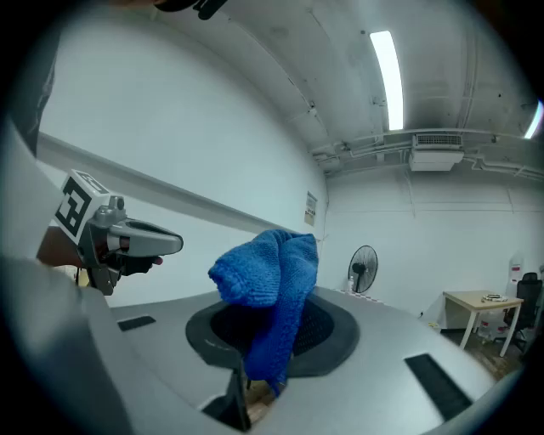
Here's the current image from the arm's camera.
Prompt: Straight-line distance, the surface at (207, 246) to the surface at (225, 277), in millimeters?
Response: Best guess: 1167 mm.

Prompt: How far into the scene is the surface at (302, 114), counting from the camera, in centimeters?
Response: 146.8 cm.

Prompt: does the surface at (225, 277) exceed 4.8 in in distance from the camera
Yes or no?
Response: No.

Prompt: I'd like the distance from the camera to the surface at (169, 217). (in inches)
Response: Maybe 32.3 in.

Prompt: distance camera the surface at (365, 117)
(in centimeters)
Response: 145.6 cm or so.

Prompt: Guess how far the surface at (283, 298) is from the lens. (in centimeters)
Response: Estimated at 7.4 cm.

